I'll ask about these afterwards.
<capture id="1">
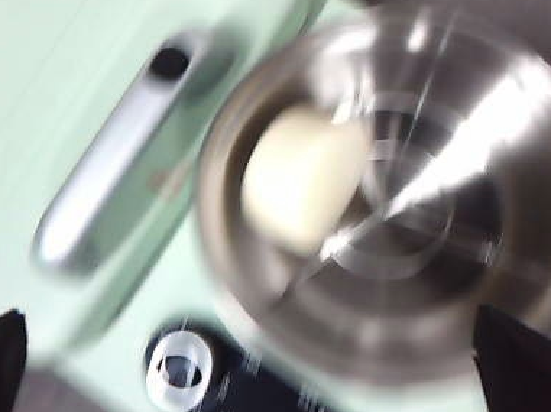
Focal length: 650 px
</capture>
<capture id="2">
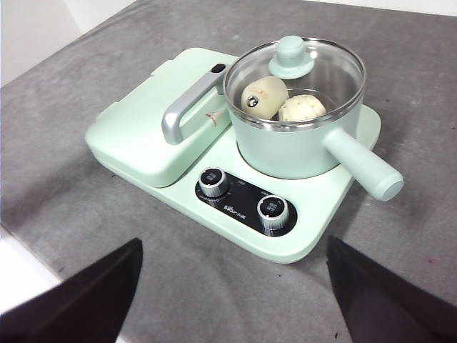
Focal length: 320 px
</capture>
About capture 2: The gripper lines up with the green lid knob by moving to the right.
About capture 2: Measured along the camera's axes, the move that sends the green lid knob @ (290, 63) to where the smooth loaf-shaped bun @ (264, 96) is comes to 0.024 m left, 0.024 m down and 0.039 m forward.
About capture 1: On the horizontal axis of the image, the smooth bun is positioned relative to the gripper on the right.
